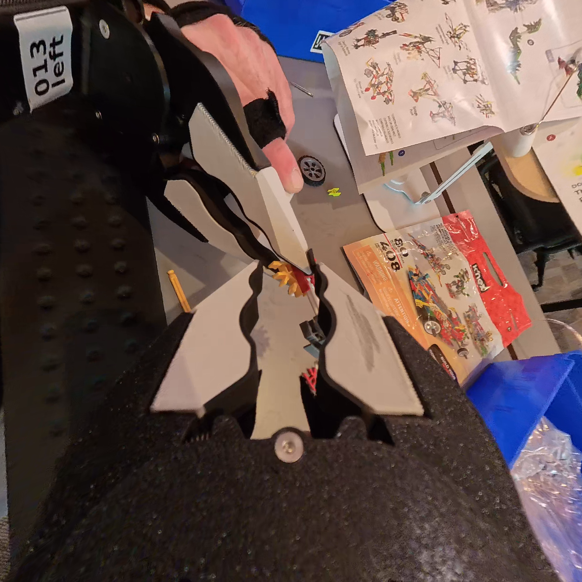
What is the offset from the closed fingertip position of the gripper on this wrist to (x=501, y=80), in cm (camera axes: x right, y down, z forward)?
(20.2, -18.7, 8.2)

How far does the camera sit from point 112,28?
0.357 ft

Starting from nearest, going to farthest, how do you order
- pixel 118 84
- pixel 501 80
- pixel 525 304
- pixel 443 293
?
pixel 118 84 → pixel 501 80 → pixel 443 293 → pixel 525 304

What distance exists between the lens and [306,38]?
1.246ft

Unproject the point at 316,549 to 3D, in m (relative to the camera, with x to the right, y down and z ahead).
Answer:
(0.004, 0.041, 0.039)

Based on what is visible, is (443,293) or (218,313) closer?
(218,313)

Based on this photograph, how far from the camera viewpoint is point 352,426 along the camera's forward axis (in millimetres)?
58

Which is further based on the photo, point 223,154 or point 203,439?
point 223,154

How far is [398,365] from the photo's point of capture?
7.4 cm

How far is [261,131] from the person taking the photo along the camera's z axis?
13.0cm

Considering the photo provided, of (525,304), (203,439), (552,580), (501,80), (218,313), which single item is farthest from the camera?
(525,304)

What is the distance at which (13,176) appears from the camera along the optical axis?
190 mm

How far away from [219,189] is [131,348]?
13.9 cm

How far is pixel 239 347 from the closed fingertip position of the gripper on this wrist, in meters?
0.082

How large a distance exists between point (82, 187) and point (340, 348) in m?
0.255

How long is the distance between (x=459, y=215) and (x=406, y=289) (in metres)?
0.250

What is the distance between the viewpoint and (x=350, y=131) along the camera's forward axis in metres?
0.305

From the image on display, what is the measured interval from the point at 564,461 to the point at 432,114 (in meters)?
0.404

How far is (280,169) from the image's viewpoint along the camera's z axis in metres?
0.145

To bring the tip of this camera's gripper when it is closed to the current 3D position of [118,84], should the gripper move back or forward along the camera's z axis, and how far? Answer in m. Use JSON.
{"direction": "back", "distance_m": 0.030}

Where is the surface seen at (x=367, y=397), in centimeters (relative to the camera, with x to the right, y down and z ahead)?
(2.1, 2.9, 6.5)

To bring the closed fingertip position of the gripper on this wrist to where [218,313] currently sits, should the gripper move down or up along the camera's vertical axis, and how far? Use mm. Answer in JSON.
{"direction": "down", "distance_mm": 24}

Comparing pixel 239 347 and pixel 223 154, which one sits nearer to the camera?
pixel 239 347

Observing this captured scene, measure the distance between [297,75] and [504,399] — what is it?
0.551 metres

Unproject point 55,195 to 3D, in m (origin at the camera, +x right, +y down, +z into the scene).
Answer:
(-0.191, -0.078, 0.198)

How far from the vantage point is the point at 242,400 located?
0.231 ft
